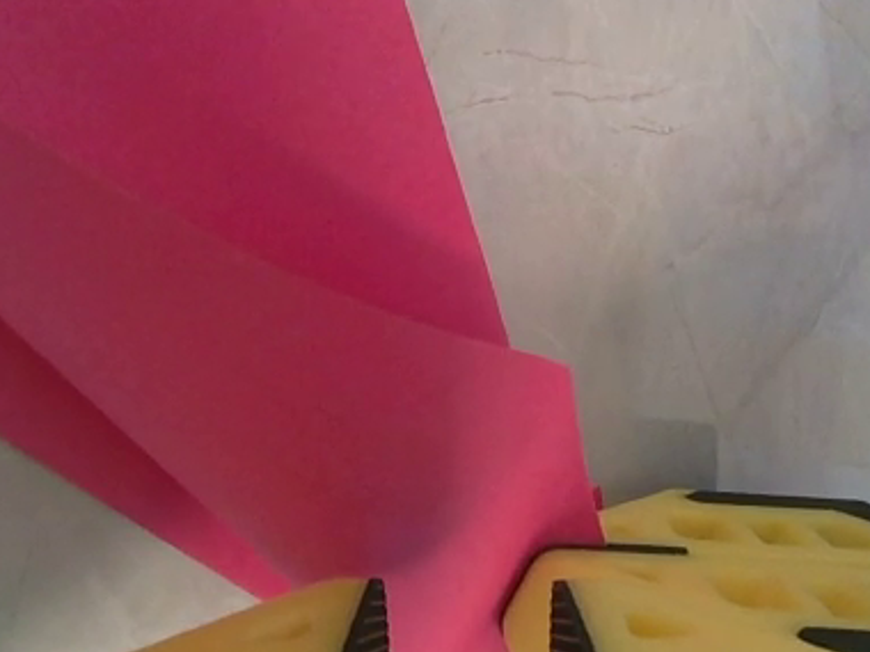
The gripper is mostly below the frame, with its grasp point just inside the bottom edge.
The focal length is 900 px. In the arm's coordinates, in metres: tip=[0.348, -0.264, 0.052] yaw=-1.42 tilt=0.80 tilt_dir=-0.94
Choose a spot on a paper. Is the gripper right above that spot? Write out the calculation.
Paper: at (200, 307)
Spot straight below the gripper: (344, 559)
Gap right in the image: about -0.016 m
Gap up in the image: about 0.033 m
Image right, in the arm's axes = (cos(yaw), sin(yaw)) = (cos(-1.42), sin(-1.42)) = (0.150, -0.989)
Image up, in the arm's axes = (-sin(yaw), cos(yaw)) = (0.989, 0.150)
Move = gap right * image right + gap up * image up = -0.016 * (0.150, -0.989) + 0.033 * (0.989, 0.150) = (0.030, 0.021) m
Goal = tip + move = (0.348, -0.264) + (0.030, 0.021) = (0.378, -0.243) m
Length of the move = sqrt(0.030^2 + 0.021^2) = 0.037 m
Lined up (within 0.02 m)? 0.037 >= 0.02, so no
